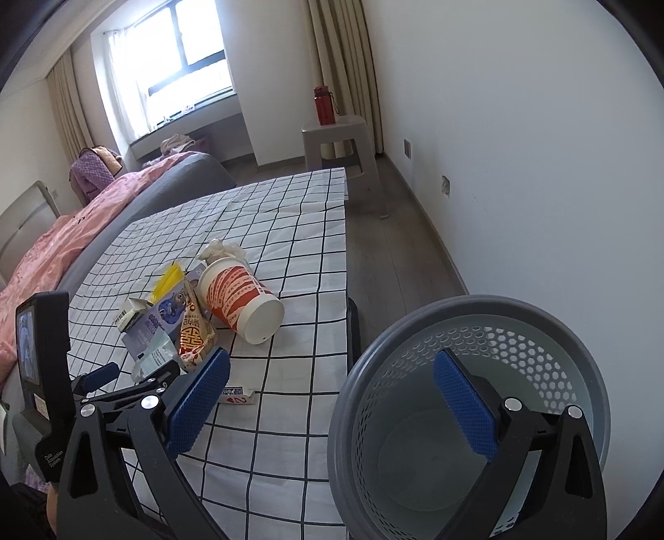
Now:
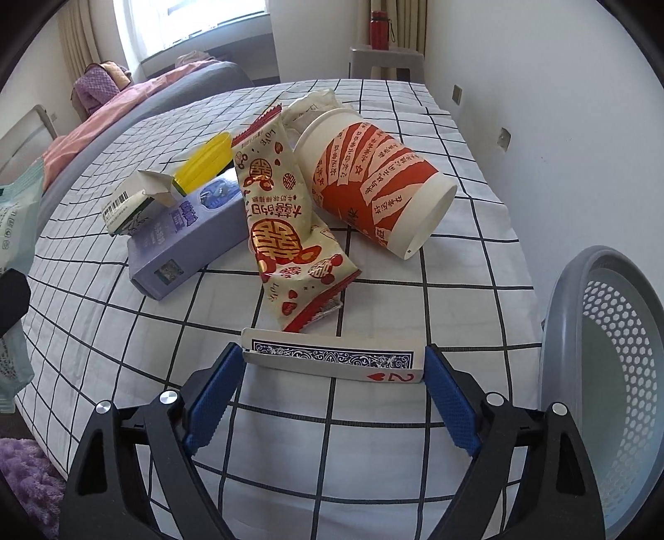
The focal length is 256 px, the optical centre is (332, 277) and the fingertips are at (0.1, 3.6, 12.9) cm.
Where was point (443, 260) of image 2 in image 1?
[285, 341]
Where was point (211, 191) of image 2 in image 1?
[165, 309]
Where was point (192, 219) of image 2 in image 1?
[159, 329]
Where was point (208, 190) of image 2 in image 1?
[163, 307]
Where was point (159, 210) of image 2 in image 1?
[143, 319]
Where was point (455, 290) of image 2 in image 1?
[286, 359]
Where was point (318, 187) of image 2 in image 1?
[209, 308]
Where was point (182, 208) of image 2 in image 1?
[153, 321]
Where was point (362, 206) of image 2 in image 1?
[225, 318]
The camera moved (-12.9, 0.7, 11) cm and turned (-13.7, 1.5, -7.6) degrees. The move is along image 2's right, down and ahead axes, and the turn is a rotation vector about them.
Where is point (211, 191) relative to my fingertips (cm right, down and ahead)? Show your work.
In image 1: (165, 309)
Lens distortion: too large to triangulate
Estimated depth ≈ 15.3 cm
Right of the camera ≈ -8.3 cm
Down from the camera ≈ -5.8 cm
From the fingertips = (right, down, depth) - fingertips = (-8.3, -5.8, 15.3) - (0.1, 3.6, 12.9) = (-8.4, -9.4, 2.4) cm
Between the fingers? no
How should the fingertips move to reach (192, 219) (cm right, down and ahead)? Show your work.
In image 1: (159, 329)
Lens distortion: too large to triangulate
Estimated depth ≈ 14.0 cm
Right of the camera ≈ -8.8 cm
Down from the camera ≈ -3.7 cm
From the fingertips = (right, down, depth) - fingertips = (-8.8, -3.7, 14.0) - (0.1, 3.6, 12.9) = (-8.9, -7.3, 1.1) cm
Between the fingers? no
